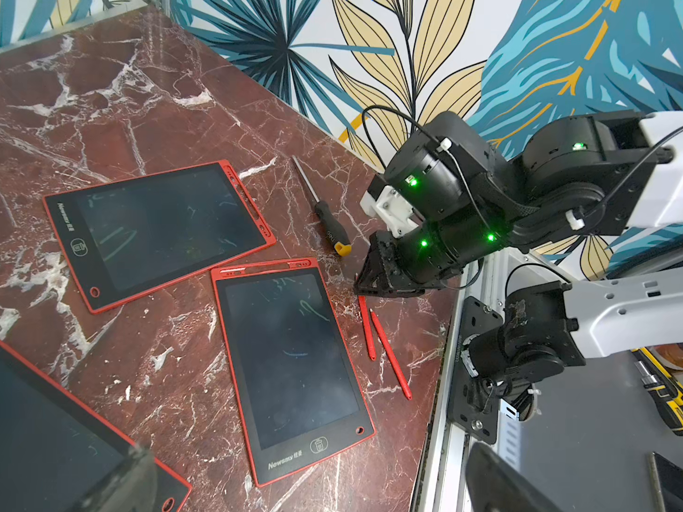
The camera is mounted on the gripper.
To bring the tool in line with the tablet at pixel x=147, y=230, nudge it left.
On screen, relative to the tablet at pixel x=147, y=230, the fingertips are lower.
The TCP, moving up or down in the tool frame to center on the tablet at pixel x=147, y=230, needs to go 3.1 cm down.
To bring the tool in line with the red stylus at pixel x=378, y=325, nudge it right.
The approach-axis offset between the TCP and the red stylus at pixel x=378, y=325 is 29.4 cm.
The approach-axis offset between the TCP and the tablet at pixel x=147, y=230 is 29.1 cm.
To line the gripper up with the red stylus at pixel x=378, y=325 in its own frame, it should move 9.3 cm right and 16.0 cm down.
